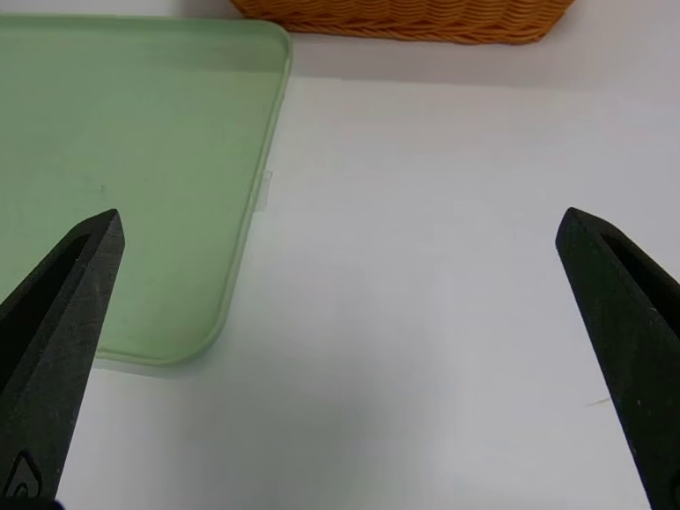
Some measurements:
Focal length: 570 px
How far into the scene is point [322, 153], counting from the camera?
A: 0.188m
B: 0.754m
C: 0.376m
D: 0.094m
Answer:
C
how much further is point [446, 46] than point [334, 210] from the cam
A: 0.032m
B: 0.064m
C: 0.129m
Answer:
B
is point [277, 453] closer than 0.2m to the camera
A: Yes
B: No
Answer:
B
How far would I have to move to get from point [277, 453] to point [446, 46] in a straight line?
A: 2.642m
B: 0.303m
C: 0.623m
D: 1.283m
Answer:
B
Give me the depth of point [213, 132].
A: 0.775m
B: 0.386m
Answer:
B
